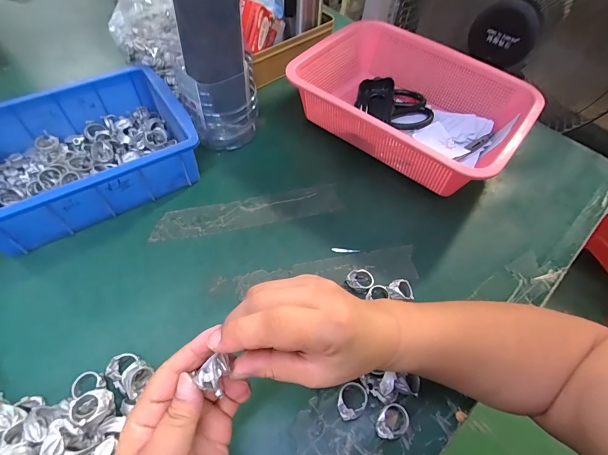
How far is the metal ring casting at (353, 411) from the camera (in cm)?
30.3
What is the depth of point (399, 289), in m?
0.354
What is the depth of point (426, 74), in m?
0.438
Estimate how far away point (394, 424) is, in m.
0.285
